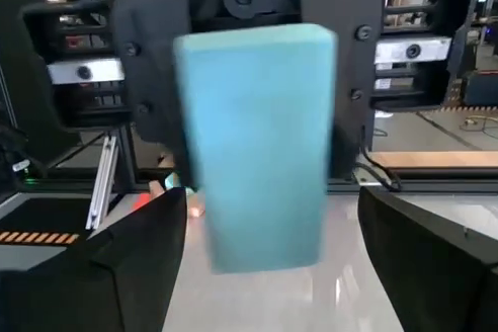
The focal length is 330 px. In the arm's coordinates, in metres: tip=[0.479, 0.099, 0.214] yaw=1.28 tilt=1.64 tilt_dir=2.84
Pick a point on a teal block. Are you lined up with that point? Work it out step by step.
Teal block: at (254, 72)
Going straight down, the gripper lands: below the picture
Error right in the picture ≈ -0.005 m
Error up in the picture ≈ -0.036 m, ignoring height (the point only appears above the landing spot because of the viewpoint)
Picture right, in the arm's axes = (cos(yaw), sin(yaw)) = (cos(1.28), sin(1.28)) = (0.287, 0.958)
Picture up, in the arm's axes = (-sin(yaw), cos(yaw)) = (-0.958, 0.287)
Move = error right · picture right + error up · picture up = -0.005 · (0.287, 0.958) + (-0.036) · (-0.958, 0.287) = (0.033, -0.015) m
New position = tip + move = (0.479, 0.099) + (0.033, -0.015) = (0.512, 0.084) m
Distance to move = √(0.033² + (-0.015)²) = 0.036 m
Lined up (within 0.02 m)? 0.036 ≥ 0.02, so no
